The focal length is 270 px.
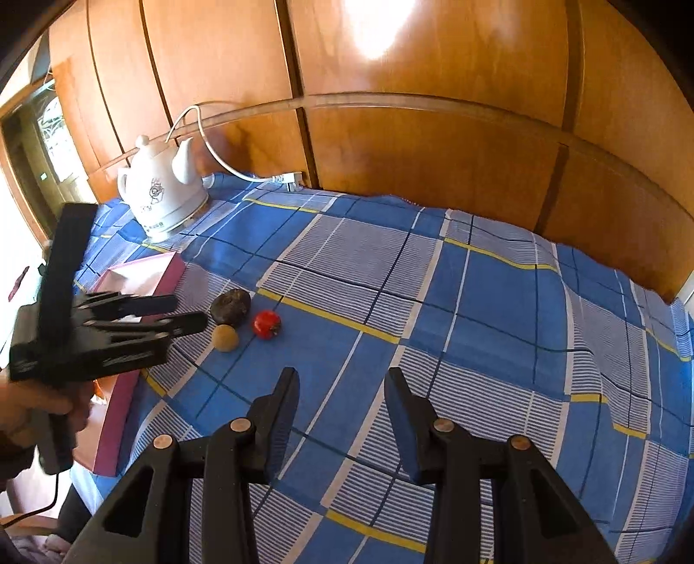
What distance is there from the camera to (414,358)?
22.0 cm

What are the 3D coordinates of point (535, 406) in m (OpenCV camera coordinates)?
(0.167, 0.090, 0.174)

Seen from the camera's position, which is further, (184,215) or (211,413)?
(184,215)

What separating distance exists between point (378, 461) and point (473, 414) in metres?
0.084

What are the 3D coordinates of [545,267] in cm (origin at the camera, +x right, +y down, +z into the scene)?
(24.9, -4.4, 25.5)

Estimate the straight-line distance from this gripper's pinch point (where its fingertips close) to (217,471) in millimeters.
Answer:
83

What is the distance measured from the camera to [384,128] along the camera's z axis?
31.6cm

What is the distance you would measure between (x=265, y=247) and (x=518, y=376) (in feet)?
1.076

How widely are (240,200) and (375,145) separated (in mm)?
255

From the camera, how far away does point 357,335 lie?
0.797 ft

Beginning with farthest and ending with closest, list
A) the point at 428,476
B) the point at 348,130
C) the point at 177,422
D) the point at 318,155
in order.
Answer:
the point at 318,155 → the point at 348,130 → the point at 177,422 → the point at 428,476

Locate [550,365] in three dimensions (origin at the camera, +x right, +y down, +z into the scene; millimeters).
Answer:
(198, 59, 191)

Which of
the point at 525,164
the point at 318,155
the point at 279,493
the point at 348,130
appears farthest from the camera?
the point at 318,155

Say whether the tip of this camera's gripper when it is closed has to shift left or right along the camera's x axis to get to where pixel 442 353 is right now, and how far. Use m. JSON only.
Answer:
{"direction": "right", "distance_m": 0.088}

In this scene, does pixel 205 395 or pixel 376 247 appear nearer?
pixel 205 395

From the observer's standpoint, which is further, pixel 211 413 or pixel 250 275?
pixel 250 275

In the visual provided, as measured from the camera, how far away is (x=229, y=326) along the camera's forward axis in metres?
0.241

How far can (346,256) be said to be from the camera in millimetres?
310

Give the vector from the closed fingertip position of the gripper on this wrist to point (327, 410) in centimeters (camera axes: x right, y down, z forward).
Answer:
(-1.2, 5.0, 7.3)

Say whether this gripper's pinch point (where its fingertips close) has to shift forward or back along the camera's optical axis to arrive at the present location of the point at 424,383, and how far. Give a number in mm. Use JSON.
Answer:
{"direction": "forward", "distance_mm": 76}

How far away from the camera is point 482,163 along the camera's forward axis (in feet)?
0.952

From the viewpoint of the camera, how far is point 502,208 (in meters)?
0.323

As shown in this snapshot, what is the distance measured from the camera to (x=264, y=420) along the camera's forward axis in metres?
0.078

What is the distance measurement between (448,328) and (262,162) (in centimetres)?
44.4

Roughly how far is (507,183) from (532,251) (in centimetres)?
10.2

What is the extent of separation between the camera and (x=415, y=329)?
237 mm

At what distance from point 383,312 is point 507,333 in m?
0.127
